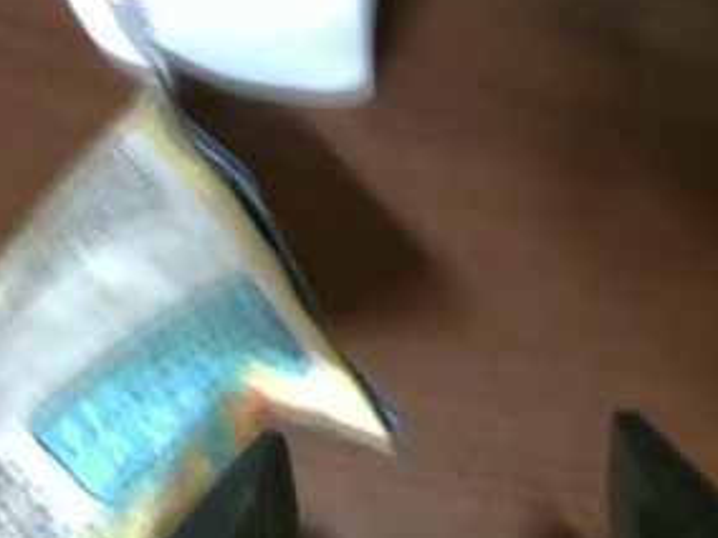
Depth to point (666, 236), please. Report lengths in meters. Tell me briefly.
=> Close to 0.259 m.
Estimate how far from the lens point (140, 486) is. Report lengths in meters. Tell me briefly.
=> That's 0.195 m.
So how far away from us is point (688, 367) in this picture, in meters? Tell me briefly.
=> It's about 0.253 m away.
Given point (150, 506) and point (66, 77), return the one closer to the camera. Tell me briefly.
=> That's point (150, 506).
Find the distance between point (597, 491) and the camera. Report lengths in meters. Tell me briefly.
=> Estimated at 0.251 m.
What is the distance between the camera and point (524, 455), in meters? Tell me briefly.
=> I'd estimate 0.254 m.
